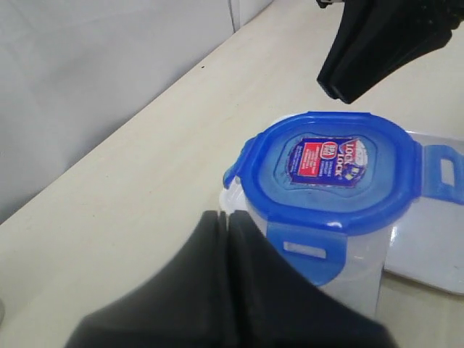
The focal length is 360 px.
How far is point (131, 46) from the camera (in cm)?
58.7
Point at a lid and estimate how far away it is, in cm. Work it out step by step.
Pixel: (337, 172)
Edge pixels: (229, 169), (421, 177)
Size in the image = sqrt((421 - 229)**2 + (177 - 169)**2) = 192 px
Physical size ~ 9.6 cm
Depth = focal length * physical size / size in the image = 360 * 9.6 / 192 = 18.0 cm
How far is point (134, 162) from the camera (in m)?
0.509
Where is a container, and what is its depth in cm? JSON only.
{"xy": [324, 180], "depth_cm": 17.5}
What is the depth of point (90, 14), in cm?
51.5
